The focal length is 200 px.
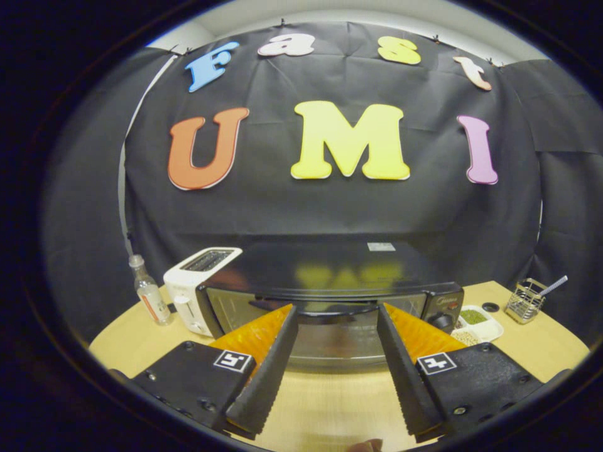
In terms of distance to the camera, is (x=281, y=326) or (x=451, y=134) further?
(x=451, y=134)

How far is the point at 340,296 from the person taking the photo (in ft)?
0.630

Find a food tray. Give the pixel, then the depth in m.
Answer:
(478, 329), 0.237 m

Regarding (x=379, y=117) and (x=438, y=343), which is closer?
(x=438, y=343)

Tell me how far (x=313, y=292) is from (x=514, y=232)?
0.865 m

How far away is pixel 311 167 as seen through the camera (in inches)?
21.25

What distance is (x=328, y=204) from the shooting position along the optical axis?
1.792 feet

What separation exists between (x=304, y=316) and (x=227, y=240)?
467 millimetres

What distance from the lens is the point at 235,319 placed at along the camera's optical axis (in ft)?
0.734

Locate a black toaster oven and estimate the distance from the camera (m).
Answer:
(324, 275), 0.246 m

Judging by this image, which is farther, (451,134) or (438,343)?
(451,134)

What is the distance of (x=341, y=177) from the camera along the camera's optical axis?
1.756 ft

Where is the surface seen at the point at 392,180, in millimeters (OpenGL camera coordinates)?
(252, 151, -518)

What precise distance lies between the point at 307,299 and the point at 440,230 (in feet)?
1.741

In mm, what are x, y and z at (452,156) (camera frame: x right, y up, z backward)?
(463, 264, -471)

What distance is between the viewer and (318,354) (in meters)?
0.213

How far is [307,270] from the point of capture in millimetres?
264

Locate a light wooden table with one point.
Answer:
(324,402)

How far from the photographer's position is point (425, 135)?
19.23 inches

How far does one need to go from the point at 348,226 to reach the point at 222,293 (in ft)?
1.345
